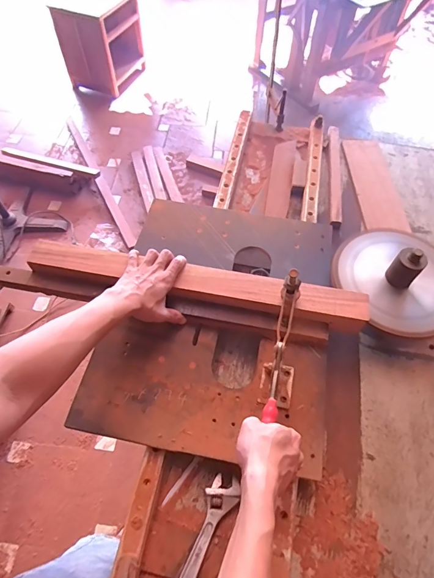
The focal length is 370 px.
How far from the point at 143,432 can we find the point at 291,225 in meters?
0.506

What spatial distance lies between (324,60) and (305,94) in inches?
8.84

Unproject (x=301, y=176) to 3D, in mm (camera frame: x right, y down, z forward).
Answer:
(212, -284, 921)

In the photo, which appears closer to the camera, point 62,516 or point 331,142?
point 331,142

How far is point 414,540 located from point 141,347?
1.685 ft

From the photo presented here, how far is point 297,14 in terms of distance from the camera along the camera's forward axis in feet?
7.246

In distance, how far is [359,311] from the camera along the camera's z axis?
62.3 centimetres

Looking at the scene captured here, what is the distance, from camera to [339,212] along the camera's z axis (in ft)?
2.856

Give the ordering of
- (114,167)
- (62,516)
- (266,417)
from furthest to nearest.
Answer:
1. (114,167)
2. (62,516)
3. (266,417)

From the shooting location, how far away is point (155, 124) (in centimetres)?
240.6

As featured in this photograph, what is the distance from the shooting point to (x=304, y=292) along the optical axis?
63.6 cm

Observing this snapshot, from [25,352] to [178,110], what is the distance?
2494 mm

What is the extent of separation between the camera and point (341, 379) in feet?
2.188

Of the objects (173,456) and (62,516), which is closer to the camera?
(173,456)

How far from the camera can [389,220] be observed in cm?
86.4

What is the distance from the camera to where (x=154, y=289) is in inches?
23.73

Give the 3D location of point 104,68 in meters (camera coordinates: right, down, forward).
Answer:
(-0.756, -1.486, 2.468)

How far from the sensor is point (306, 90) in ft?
7.907

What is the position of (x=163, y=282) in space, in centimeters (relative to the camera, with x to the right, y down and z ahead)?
(-9.0, -1.1, 61.6)

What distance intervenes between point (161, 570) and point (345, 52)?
2.661 metres

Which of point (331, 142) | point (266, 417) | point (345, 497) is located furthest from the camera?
point (331, 142)

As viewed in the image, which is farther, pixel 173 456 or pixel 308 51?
pixel 308 51

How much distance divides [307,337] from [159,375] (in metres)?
0.262
